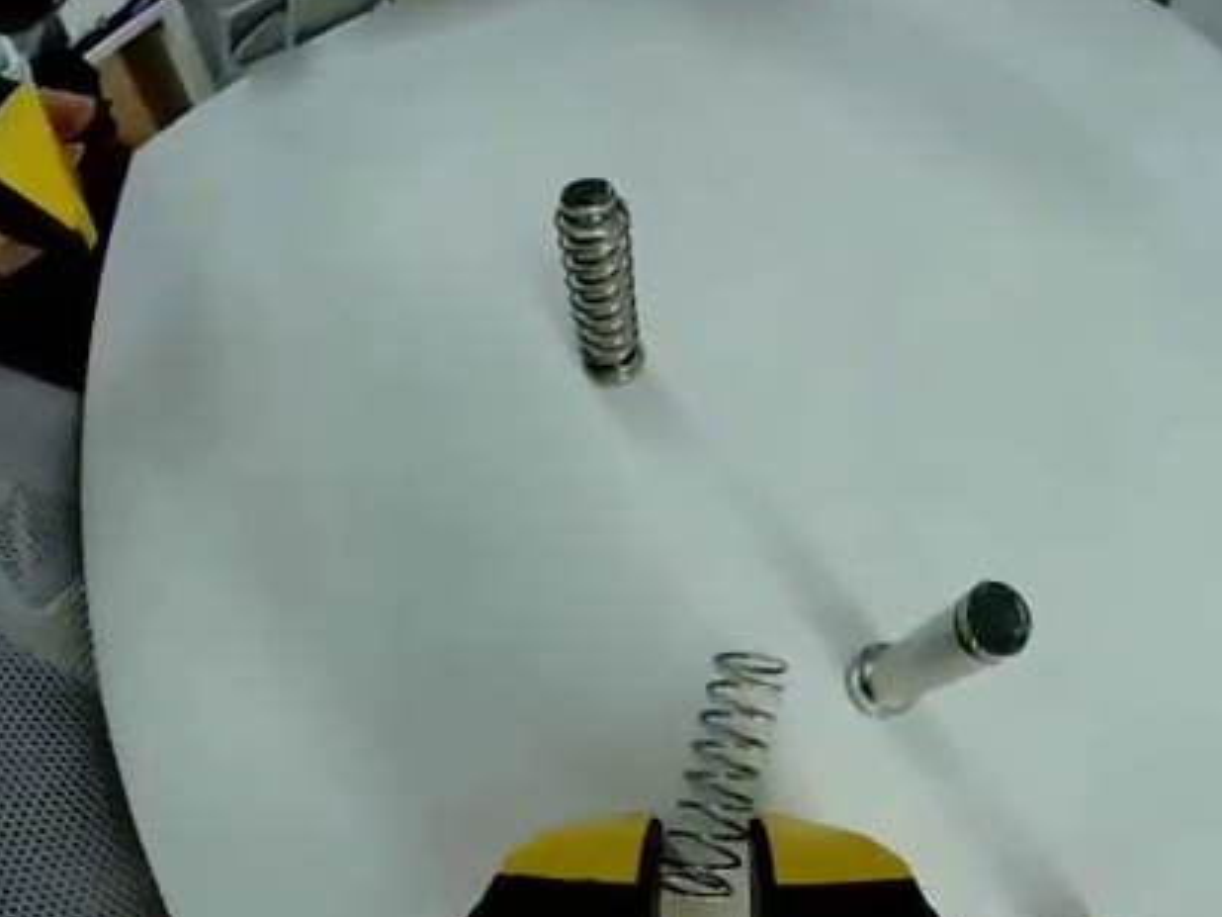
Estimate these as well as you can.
The straight-line distance between the loose spring located at (x=728, y=737) and the sprung pin located at (x=600, y=274) is 103 millimetres.
The physical width of the loose spring comes out to 16 millimetres.
From the lens, the bare pin located at (x=941, y=645) is about 89 millimetres away.
